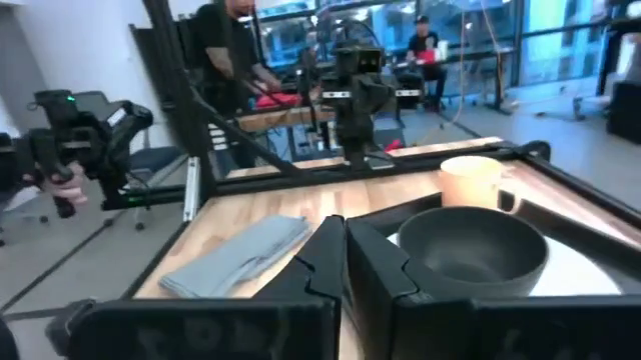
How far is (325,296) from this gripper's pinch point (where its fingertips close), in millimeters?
51

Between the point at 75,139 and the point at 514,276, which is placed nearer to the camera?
the point at 514,276

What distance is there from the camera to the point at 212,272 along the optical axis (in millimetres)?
475

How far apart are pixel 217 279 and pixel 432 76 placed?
423.6 cm

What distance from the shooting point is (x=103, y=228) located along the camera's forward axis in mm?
2697

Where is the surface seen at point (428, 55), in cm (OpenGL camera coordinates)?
(132.0, 147.4, -390.7)

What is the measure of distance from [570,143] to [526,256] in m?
3.198

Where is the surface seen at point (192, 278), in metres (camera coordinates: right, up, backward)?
(-0.180, -0.145, -0.464)

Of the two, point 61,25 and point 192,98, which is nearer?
point 192,98

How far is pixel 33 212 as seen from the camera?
10.769ft

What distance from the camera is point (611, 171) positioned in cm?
227.2

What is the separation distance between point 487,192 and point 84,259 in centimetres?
265.0

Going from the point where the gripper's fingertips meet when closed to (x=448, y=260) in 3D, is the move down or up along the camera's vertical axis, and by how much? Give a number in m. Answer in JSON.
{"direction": "down", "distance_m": 0.084}

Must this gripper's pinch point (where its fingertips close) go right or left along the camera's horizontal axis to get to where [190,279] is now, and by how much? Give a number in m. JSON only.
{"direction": "left", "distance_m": 0.193}

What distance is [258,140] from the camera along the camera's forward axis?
178.1cm

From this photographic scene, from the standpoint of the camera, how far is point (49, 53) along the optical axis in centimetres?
348.9

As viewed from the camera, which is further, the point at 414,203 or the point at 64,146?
the point at 64,146

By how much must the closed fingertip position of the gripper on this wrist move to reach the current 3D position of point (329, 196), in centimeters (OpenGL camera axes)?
(1.2, -2.2, -58.9)

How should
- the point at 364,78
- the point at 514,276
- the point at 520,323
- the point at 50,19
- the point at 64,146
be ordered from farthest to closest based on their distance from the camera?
the point at 50,19, the point at 64,146, the point at 364,78, the point at 514,276, the point at 520,323

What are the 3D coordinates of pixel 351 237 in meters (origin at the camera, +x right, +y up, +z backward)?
(0.009, -0.016, -0.090)

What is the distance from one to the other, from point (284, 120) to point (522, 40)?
4097 mm

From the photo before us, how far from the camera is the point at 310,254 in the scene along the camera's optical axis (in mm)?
77

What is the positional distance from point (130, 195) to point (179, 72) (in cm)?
35.3

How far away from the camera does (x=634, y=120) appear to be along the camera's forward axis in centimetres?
259.9

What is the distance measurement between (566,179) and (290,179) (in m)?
0.551

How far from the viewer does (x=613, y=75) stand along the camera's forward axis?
11.429 ft

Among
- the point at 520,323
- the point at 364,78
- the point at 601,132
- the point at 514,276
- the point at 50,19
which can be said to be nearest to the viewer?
the point at 520,323
